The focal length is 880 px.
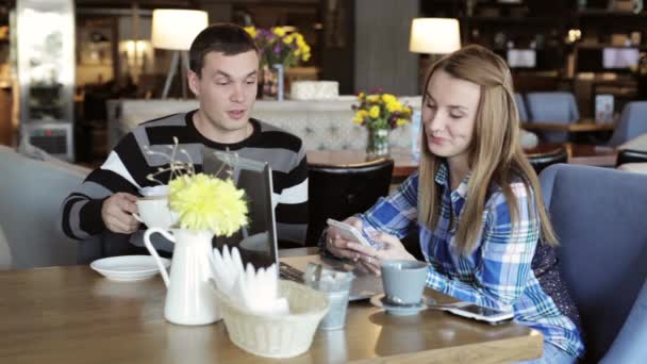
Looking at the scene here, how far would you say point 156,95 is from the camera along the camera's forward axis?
13.9m

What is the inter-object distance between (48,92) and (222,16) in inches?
173

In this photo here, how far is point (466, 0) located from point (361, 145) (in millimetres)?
6196

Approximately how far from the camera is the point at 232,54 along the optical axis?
2.46 meters

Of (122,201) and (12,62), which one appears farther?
(12,62)

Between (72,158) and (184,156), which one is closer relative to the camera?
(184,156)

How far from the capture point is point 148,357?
1.45m

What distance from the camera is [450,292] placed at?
1.91 m

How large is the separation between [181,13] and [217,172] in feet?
15.7

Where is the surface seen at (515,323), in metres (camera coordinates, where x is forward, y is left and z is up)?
(1.70, -0.37, -0.27)

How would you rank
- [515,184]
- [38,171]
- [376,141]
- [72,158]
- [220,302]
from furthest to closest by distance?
[72,158] > [376,141] > [38,171] > [515,184] > [220,302]

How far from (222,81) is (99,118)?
10.4 m

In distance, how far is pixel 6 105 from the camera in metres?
11.3

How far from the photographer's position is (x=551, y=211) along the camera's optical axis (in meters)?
2.37

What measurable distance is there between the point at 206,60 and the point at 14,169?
166cm

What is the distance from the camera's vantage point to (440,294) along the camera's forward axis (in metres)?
1.87

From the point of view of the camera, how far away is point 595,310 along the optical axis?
2.22m

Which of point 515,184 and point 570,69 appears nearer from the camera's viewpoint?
point 515,184

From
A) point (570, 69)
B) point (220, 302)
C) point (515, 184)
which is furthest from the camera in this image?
point (570, 69)

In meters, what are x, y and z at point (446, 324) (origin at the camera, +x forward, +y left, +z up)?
(1.66, -0.23, -0.27)

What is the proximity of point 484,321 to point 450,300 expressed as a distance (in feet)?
0.47

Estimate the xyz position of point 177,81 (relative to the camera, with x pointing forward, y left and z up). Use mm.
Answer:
(12242, 2027, 1393)

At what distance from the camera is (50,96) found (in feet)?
31.6
